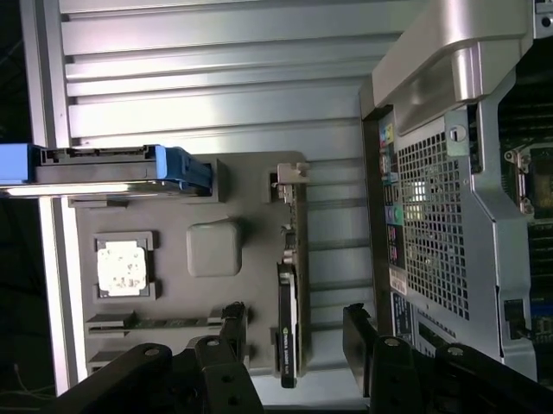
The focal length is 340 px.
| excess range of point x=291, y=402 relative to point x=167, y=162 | 0.17 meters |
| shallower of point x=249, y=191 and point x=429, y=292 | Point x=429, y=292 |
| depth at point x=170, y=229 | 0.32 meters |
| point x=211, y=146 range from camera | 0.33 meters |
